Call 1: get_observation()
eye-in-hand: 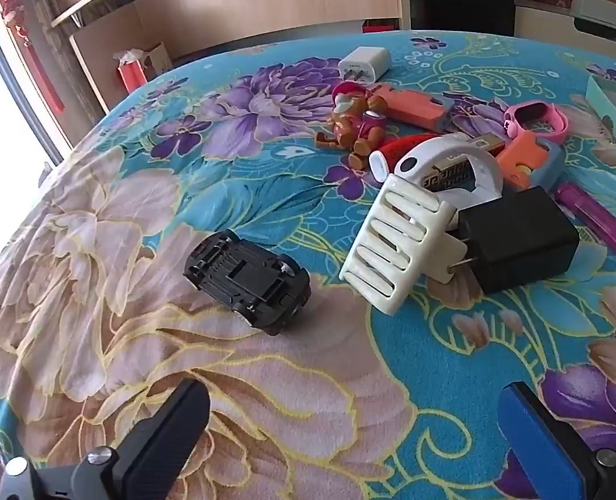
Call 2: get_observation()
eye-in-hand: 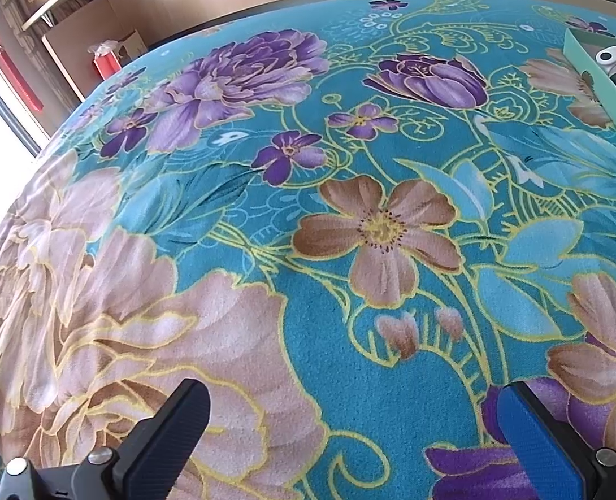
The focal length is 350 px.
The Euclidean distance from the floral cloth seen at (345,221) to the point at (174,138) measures 174 millimeters.
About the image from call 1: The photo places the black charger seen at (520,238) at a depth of 135 millimeters.
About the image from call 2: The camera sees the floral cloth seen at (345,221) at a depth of 162 millimeters.
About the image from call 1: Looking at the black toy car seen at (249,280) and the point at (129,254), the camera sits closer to the black toy car seen at (249,280).
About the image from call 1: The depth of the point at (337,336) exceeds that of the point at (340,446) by 30 millimeters.
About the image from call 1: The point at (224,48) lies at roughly 1533 millimeters from the camera.
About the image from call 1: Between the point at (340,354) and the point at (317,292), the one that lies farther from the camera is the point at (317,292).
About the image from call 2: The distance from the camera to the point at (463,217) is 147 millimeters.
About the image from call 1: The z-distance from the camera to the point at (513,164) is 178 millimeters.
